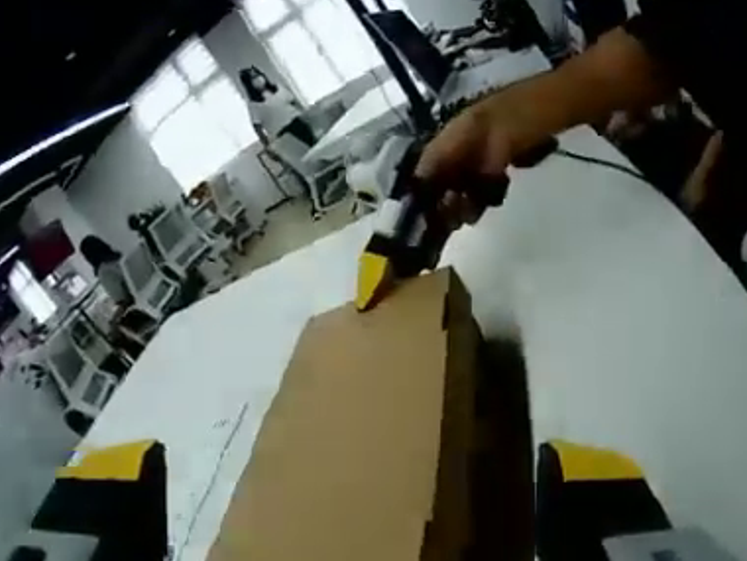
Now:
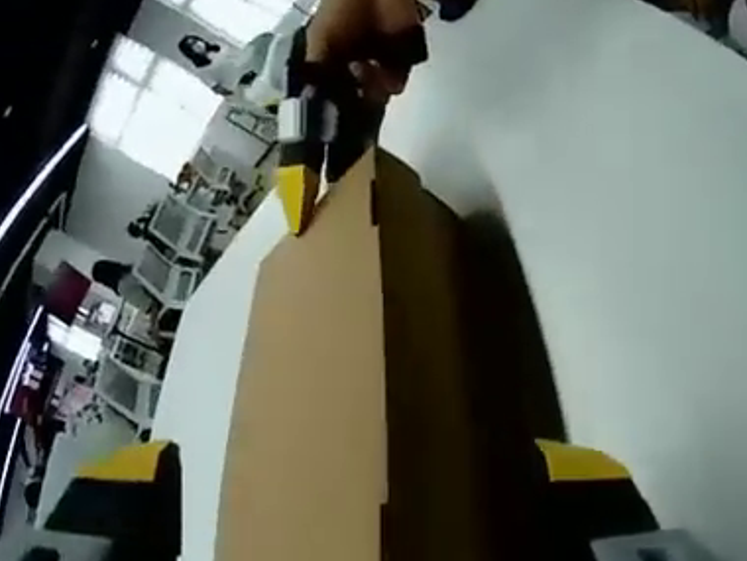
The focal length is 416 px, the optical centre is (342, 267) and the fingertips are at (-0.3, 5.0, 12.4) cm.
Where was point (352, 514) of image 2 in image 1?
[391, 530]
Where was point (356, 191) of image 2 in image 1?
[427, 296]
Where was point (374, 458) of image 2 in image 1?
[420, 497]
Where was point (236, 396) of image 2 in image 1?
[261, 430]
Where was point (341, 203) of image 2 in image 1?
[408, 299]
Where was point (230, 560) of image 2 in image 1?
[238, 558]
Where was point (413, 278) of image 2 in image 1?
[456, 380]
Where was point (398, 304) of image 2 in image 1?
[449, 392]
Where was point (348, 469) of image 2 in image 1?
[387, 503]
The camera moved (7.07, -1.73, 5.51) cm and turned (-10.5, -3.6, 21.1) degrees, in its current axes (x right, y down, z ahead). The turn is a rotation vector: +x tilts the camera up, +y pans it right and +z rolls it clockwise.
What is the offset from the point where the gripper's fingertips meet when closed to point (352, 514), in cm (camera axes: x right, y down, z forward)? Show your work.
Match in image 1: (391, 530)
Lens distortion: too large to triangulate
Depth ~ 13.3 cm
Right of the camera ~ 0.4 cm
Down from the camera ~ 9.0 cm
Offset = (right, down, depth) - fingertips = (0.4, 9.0, 13.3) - (-0.3, 5.0, 12.4) = (0.7, 4.0, 0.9) cm
Would closing now pinch that exact spot? no
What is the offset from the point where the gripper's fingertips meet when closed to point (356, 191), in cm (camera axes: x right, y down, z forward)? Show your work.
Match in image 1: (427, 296)
Lens distortion: small
Without the rotation = (427, 296) rotated by (10.5, 3.6, -21.1) degrees = (446, 183)
Shift in x = 446 - 356 = 90 px
Pixels from centre = 446 - 342 = 104 px
Depth = (focal length * move right - pixels from centre * move ahead) / shift = (416 * 7.07 - 104 * 5.51) / 90 = (2941.12 - 573.04) / 90 = 2368.08 / 90 = 26.3 cm
Right of the camera = (x - centre x) * depth / focal length = (356 - 342) * 26.3 / 416 = 0.9 cm
Down from the camera = (y - centre y) * depth / focal length = (191 - 267) * 26.3 / 416 = -4.8 cm
Offset = (right, down, depth) - fingertips = (0.9, -4.8, 26.3) - (-0.3, 5.0, 12.4) = (1.2, -9.8, 13.9) cm
Would closing now pinch that exact spot? no
